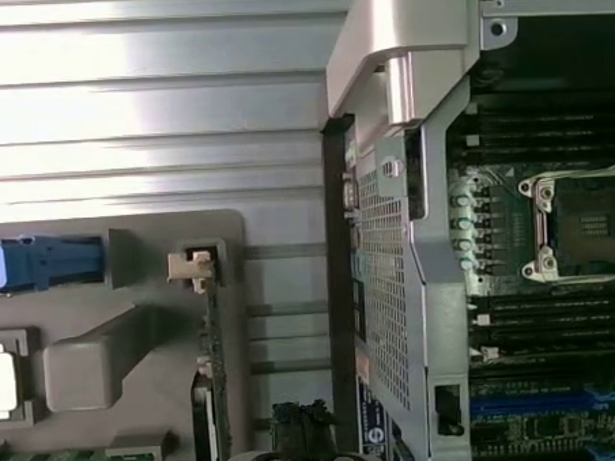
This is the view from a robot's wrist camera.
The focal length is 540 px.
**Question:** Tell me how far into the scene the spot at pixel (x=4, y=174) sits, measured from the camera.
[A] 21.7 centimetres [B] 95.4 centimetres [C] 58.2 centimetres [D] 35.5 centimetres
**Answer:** [D] 35.5 centimetres

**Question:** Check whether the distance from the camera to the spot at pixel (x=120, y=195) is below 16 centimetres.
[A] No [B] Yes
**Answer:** [A] No

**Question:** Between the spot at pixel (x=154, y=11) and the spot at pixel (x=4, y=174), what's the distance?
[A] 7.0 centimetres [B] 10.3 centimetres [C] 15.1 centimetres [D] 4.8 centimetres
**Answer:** [C] 15.1 centimetres

